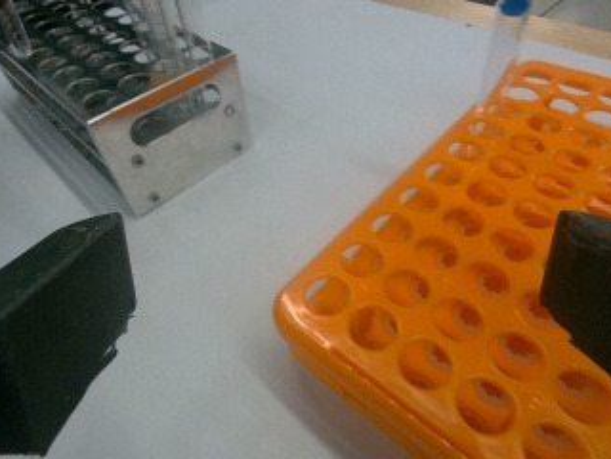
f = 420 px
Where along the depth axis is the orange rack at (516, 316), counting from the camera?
15.3 centimeters
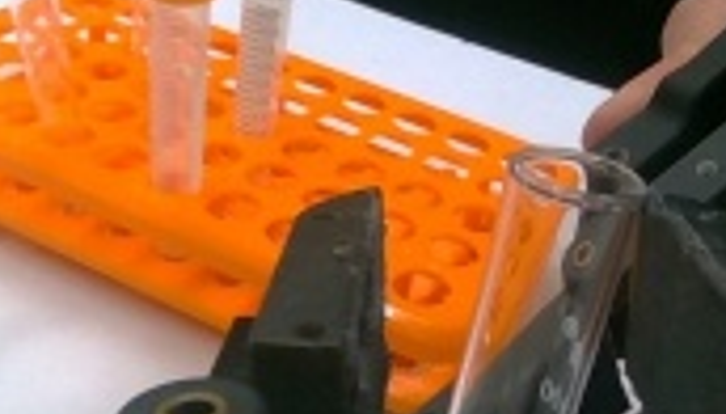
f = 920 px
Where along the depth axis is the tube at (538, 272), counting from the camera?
9.4 centimeters
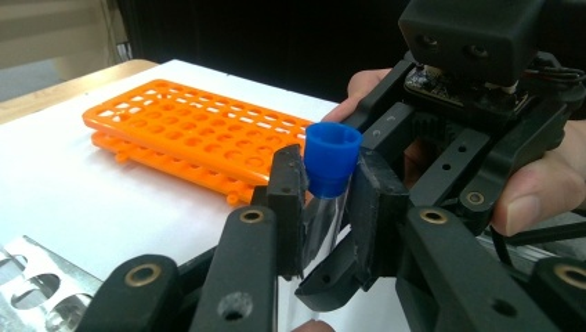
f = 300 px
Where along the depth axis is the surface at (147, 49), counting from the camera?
135.7 centimeters
